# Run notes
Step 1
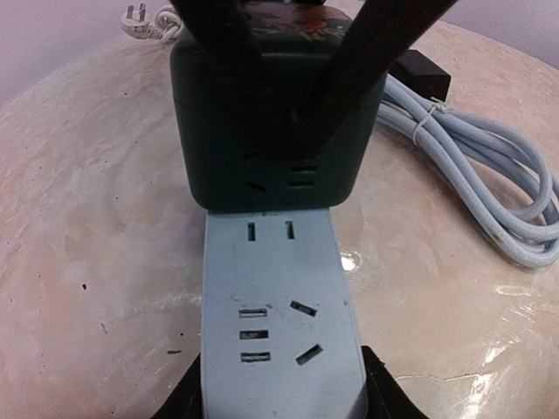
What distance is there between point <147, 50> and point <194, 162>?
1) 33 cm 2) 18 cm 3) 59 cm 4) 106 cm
1

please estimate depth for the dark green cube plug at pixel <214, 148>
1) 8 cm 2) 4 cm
1

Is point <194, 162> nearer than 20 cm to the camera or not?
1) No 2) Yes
2

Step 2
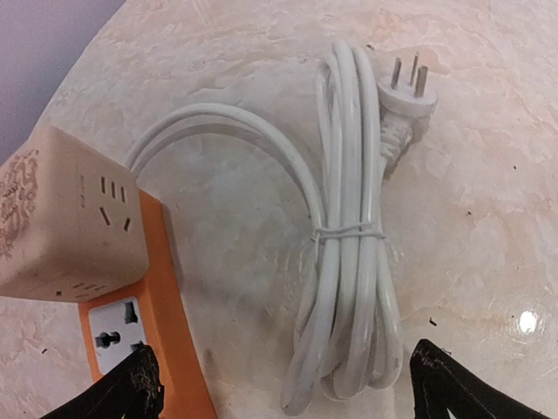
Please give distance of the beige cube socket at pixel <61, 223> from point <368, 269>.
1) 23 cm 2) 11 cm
2

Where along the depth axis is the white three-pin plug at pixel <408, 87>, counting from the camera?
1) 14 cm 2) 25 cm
1

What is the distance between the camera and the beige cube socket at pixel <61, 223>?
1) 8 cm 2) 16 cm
1

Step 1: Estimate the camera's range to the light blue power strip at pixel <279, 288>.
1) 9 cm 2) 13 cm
1

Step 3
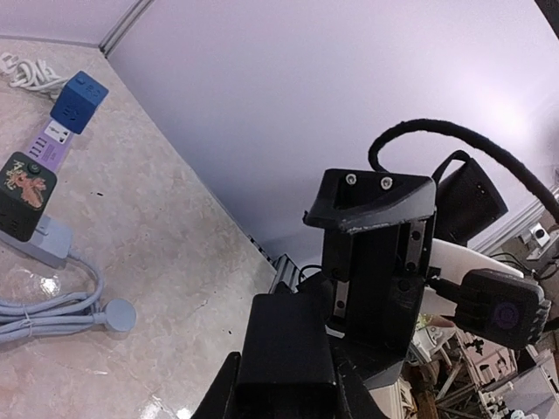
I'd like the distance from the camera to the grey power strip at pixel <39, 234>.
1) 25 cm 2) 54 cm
1

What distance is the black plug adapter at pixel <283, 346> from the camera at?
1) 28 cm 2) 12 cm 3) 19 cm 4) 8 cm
4

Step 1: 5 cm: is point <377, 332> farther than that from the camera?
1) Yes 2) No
1

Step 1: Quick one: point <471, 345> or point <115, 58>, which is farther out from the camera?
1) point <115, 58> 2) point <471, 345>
1

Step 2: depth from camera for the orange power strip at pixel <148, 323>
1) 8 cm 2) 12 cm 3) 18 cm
2

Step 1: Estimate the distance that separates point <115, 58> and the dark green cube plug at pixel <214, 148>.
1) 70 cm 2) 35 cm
2

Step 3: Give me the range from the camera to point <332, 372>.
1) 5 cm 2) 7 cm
2

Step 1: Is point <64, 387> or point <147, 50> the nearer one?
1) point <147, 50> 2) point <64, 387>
2

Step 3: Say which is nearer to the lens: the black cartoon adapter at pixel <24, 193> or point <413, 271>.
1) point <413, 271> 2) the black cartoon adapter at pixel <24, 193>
1

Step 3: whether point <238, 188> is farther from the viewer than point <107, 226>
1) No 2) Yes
2

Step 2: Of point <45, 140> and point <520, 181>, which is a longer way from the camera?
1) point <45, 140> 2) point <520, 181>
2

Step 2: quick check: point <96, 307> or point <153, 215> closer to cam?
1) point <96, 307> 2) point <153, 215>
1

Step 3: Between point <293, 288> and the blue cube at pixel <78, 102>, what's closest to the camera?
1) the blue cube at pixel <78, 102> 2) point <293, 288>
1

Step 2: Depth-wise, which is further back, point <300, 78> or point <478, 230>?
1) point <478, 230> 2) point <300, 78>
2

